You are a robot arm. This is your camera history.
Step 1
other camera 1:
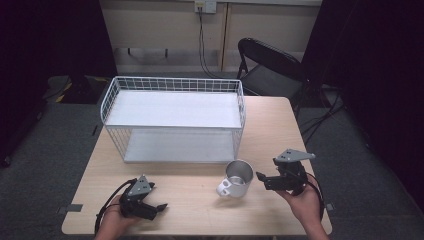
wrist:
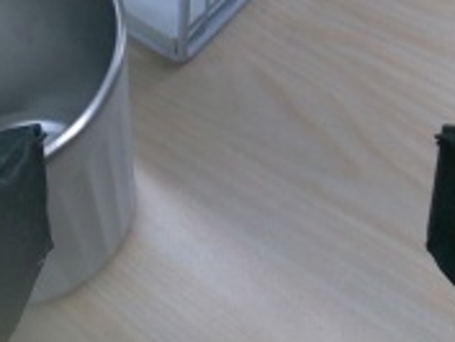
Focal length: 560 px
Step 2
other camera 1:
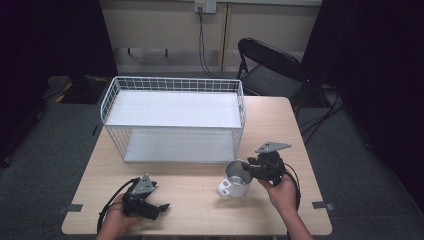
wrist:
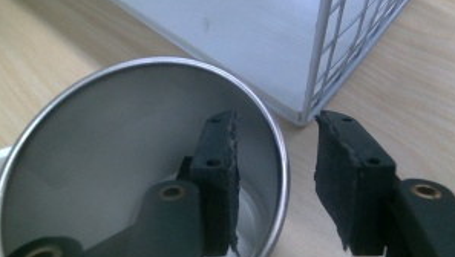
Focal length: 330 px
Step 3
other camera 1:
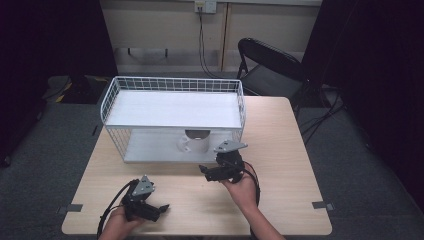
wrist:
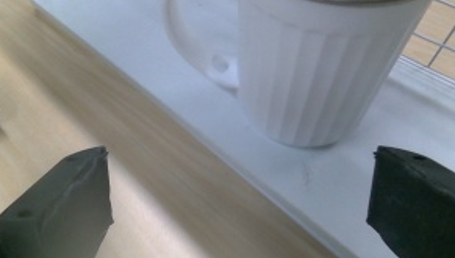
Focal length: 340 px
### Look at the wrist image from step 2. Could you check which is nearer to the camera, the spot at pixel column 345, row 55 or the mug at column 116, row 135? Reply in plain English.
In the comparison between the spot at pixel column 345, row 55 and the mug at column 116, row 135, the closer to the camera is the mug at column 116, row 135.

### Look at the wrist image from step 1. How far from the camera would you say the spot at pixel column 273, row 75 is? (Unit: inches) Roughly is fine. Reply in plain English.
The camera depth at the spot at pixel column 273, row 75 is 10 inches.

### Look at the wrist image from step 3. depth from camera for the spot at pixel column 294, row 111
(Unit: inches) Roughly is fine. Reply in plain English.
Along the camera's viewing axis, the spot at pixel column 294, row 111 is 7 inches out.

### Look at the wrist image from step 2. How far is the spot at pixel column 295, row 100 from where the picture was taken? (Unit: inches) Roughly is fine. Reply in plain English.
The camera depth at the spot at pixel column 295, row 100 is 8 inches.

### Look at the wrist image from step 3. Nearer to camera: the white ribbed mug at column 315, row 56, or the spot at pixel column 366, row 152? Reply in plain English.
Comparing how far the white ribbed mug at column 315, row 56 and the spot at pixel column 366, row 152 are from the camera, the nearer is the white ribbed mug at column 315, row 56.

